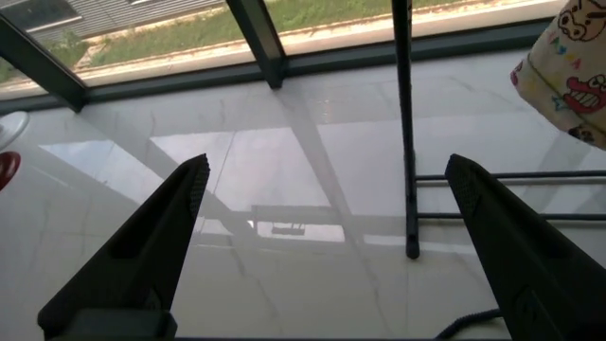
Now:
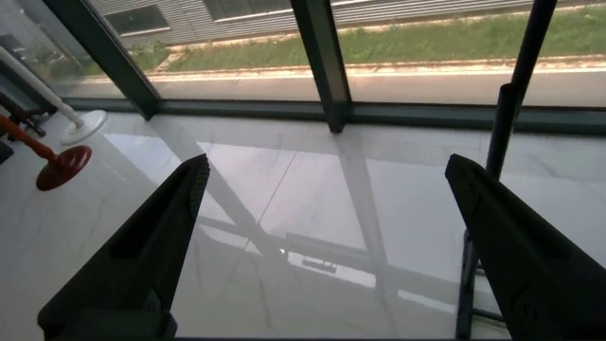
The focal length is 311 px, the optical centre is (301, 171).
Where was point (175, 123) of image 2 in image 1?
[109, 110]
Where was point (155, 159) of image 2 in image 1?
[98, 149]
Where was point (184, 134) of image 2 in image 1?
[121, 119]
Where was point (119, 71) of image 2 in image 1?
[31, 59]
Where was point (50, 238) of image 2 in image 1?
out of view
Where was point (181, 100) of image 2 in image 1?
[113, 83]
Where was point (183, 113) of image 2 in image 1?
[118, 96]
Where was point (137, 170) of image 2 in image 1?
[80, 164]
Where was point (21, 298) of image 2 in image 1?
out of view
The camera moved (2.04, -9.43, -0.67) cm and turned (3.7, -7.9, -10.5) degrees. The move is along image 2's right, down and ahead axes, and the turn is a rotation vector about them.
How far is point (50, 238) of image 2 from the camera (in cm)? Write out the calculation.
Same point in image 1: out of view, so can't triangulate
Depth by eye ≈ 136.1 cm
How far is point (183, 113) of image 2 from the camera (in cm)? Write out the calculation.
Same point in image 1: (118, 96)
Lens distortion: small
Corrected for the turn = (118, 96) rotated by (-3.7, 7.9, 10.5) degrees = (187, 95)
Shift in y = 95 - 113 = -18 px
Pixels from centre = 95 - 171 = -76 px
Depth = (focal length · move down - pixels from centre · move ahead) / shift = (311 · (-9.43) - (-76) · (-0.67)) / (-18) = (-2932.73 - 50.92) / (-18) = -2983.65 / (-18) = 165.8 cm
